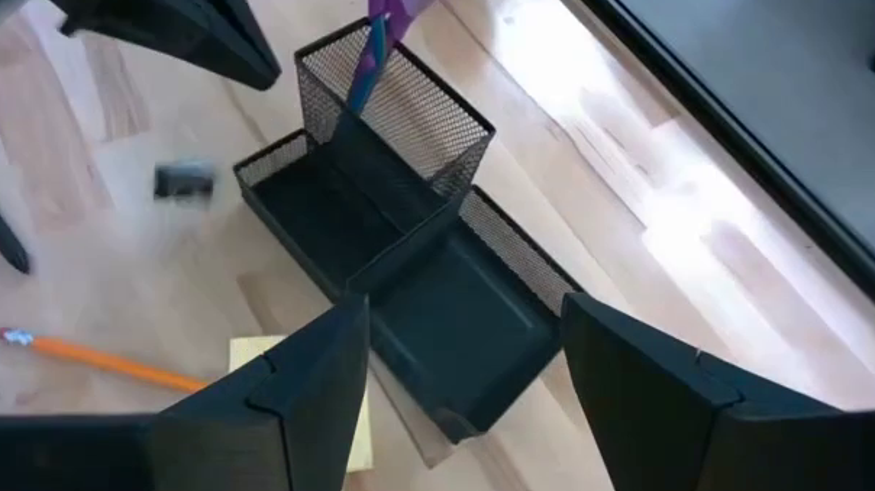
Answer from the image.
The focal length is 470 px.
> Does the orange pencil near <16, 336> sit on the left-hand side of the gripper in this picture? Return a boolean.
True
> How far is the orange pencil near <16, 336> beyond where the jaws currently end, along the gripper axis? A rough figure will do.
Looks like 0.12 metres.
